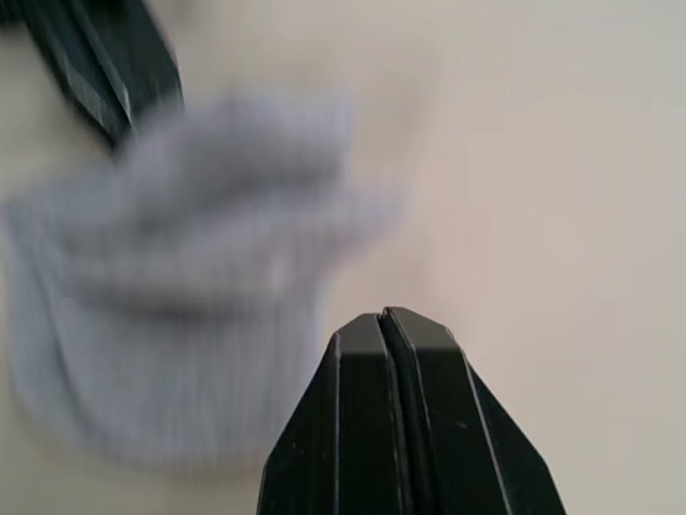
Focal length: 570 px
A string stretched from the spot at pixel (83, 368) to the spot at pixel (37, 406) would measure 14 millimeters.
The spot at pixel (44, 263) and the spot at pixel (66, 234) are 10 millimeters apart.
In this image, the depth of the spot at pixel (66, 234) is roughly 167 millimeters.
In this image, the depth of the spot at pixel (37, 406) is roughly 144 millimeters.
How much farther the spot at pixel (62, 181) is than the spot at pixel (83, 368) from the camera: 25 millimeters.
Relative to the camera, the spot at pixel (285, 466) sits at a depth of 61 millimeters.
